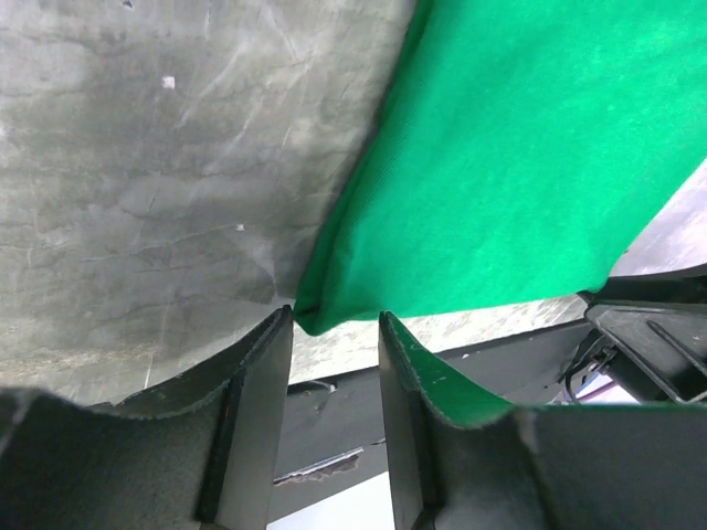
sideways move to the green cloth at (544, 124) (m; positive means right) = 0.074
forward reach from fingertips to the green cloth at (544, 124) (m) = 0.058
